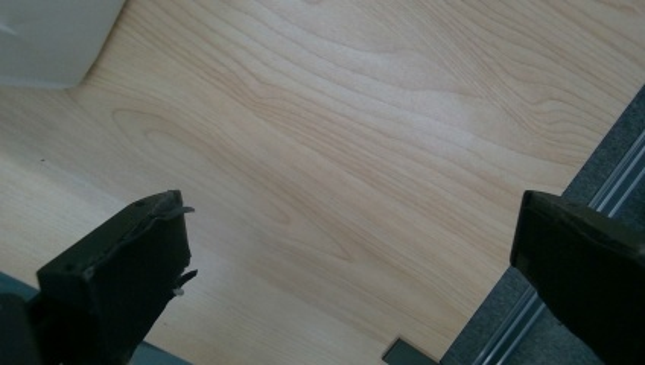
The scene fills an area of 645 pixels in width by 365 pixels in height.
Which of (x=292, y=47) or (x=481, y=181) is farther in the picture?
(x=481, y=181)

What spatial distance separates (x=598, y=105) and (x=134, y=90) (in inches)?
11.56

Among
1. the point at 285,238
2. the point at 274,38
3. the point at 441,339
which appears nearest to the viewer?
the point at 274,38

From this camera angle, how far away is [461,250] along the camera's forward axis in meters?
0.23

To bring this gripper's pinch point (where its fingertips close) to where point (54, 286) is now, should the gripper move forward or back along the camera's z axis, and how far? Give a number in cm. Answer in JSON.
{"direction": "back", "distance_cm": 5.8}

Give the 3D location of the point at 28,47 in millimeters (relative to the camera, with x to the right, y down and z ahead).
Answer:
(-122, -56, 137)

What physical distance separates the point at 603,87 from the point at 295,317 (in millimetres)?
254

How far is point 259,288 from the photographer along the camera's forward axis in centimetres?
22.1

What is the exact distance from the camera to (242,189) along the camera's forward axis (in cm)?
20.9

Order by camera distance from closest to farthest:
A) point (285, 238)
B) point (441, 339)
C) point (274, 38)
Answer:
point (274, 38)
point (285, 238)
point (441, 339)

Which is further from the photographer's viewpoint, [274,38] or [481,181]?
[481,181]

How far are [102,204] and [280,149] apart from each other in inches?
4.56

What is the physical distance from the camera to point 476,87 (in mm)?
208

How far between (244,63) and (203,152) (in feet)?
0.20

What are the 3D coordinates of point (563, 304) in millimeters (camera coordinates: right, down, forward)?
(54, 27, 73)

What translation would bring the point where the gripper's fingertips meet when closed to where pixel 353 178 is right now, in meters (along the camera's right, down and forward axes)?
(0.012, -0.009, 0.100)

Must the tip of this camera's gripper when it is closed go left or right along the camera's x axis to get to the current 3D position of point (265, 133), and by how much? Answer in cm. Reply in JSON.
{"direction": "left", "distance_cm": 4.4}

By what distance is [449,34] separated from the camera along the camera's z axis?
0.20 metres

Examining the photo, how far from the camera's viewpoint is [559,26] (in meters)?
0.20

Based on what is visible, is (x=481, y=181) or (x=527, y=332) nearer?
(x=481, y=181)

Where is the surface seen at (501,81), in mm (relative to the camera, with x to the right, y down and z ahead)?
(114, -64, 209)

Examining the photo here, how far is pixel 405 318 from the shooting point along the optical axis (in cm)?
23.3

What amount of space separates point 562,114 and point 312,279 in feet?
0.65

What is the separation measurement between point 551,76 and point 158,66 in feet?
0.80

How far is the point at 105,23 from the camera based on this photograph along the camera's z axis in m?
0.18

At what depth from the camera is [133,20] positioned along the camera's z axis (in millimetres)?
188

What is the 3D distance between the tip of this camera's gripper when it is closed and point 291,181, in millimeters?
102
